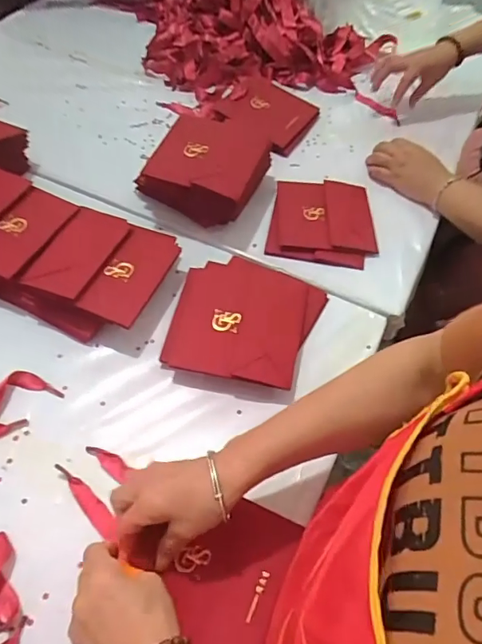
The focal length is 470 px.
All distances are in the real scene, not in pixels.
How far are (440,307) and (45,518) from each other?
0.70 m

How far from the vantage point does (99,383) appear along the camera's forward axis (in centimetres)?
53.6

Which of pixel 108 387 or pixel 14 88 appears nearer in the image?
pixel 108 387

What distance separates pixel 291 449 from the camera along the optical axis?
15.12 inches

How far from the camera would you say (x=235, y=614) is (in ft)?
1.34

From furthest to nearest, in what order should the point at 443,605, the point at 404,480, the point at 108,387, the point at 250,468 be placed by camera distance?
the point at 108,387
the point at 250,468
the point at 404,480
the point at 443,605

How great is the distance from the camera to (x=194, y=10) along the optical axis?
3.123 feet

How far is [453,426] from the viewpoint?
0.681ft

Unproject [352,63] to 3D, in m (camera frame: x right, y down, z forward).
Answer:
(0.218, -0.505, 0.913)

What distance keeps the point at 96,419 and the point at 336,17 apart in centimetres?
96.3

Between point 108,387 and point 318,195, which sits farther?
point 318,195

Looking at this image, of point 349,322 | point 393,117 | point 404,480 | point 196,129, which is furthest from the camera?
point 393,117

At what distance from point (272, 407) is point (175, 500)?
0.590 ft

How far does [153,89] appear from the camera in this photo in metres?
0.87

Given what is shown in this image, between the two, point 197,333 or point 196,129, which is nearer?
point 197,333

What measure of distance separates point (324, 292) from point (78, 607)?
1.445ft

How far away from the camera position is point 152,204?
0.68 metres

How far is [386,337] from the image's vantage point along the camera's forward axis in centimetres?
61.6

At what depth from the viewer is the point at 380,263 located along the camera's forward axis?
64.9 cm

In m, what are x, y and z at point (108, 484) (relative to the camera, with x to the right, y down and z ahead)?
(-0.131, 0.162, 0.465)

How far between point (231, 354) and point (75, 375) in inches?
7.18

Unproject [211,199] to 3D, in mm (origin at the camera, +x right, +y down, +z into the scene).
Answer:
(-39, -164, 625)

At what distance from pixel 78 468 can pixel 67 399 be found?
8.2 centimetres
